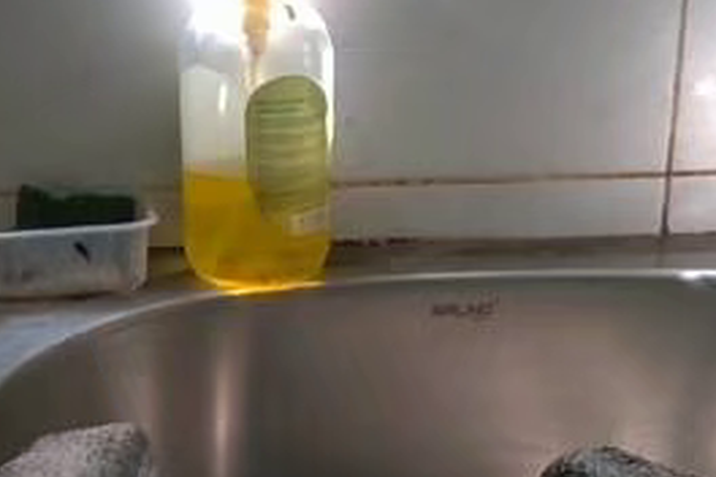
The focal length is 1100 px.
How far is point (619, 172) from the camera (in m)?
0.57
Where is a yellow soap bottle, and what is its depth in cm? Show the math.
Position in the image: (256, 50)
Edges: (180, 73), (332, 73)
Apparent span = 332 − 180 = 152 px
True span ≈ 6.9 cm
Depth = focal length × true span ÷ apparent span = 1100 × 6.9 ÷ 152 = 49.9 cm
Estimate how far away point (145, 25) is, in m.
0.53
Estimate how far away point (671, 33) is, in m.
0.55
